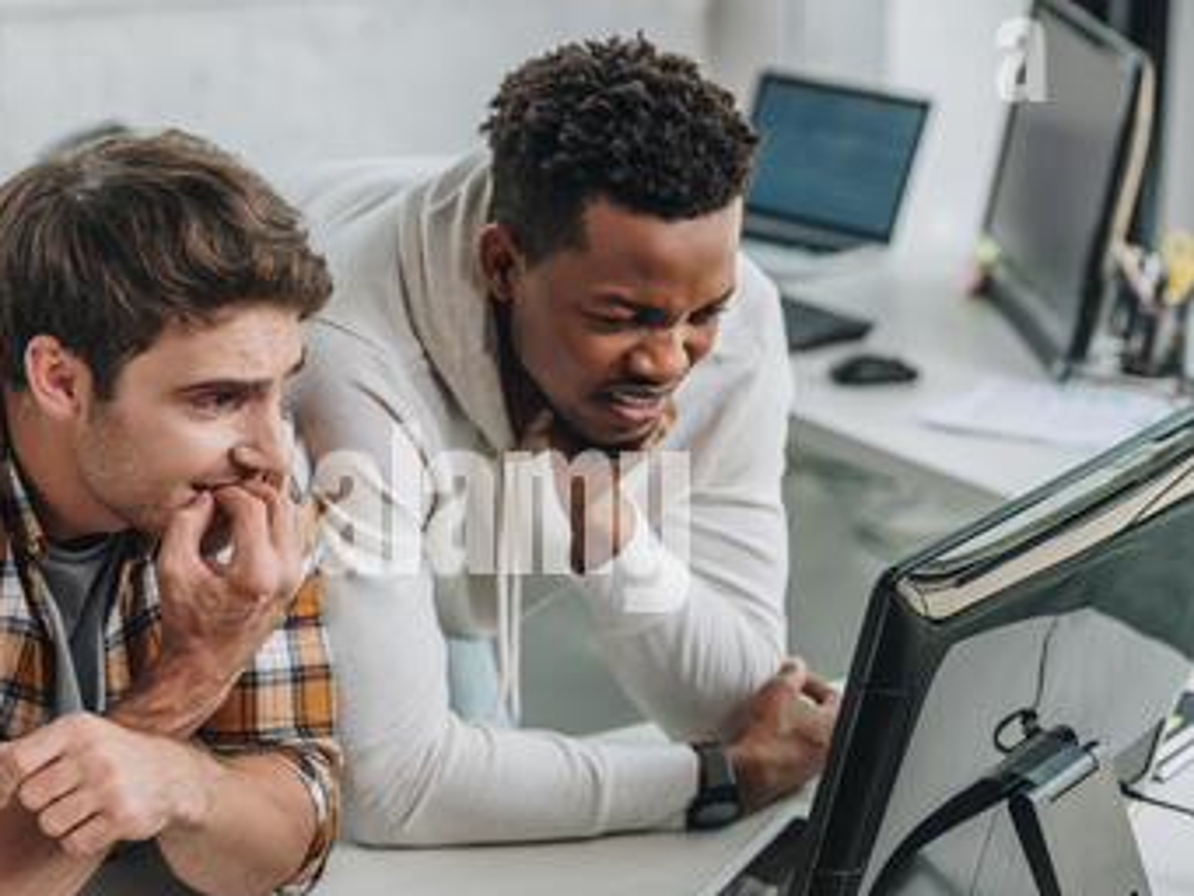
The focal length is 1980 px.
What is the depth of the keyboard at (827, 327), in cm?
292.8
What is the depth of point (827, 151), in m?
3.250
